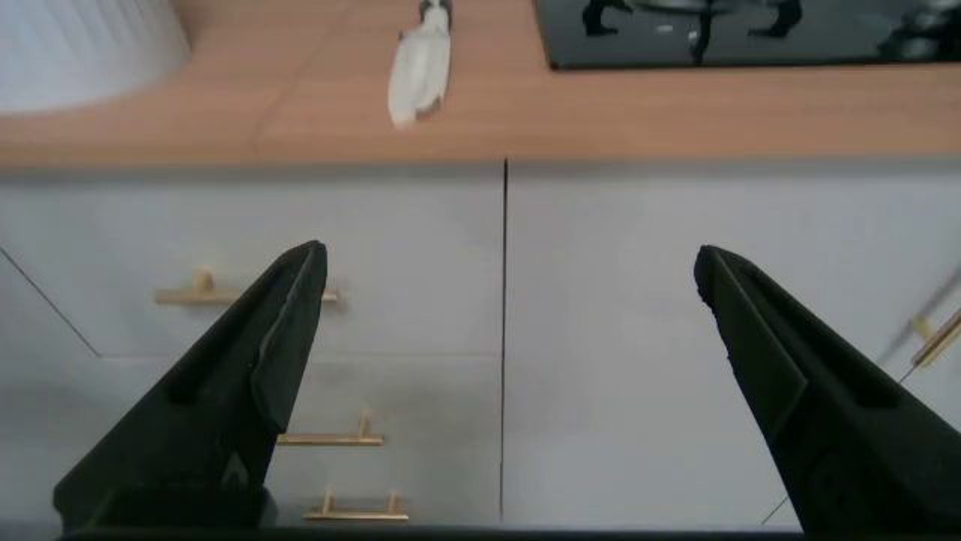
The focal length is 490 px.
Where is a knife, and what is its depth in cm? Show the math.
Position in the image: (421, 66)
Edges: (393, 60), (449, 67)
Apparent size = sqrt((449 - 393)^2 + (67 - 60)^2) = 56 px
Actual size ≈ 4.0 cm
Depth = focal length * actual size / apparent size = 490 * 4.0 / 56 = 35.0 cm
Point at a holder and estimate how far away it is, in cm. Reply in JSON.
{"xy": [83, 54], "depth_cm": 32.5}
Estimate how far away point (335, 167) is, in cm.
32.4
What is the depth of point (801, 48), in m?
0.384
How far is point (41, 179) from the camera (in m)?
0.331
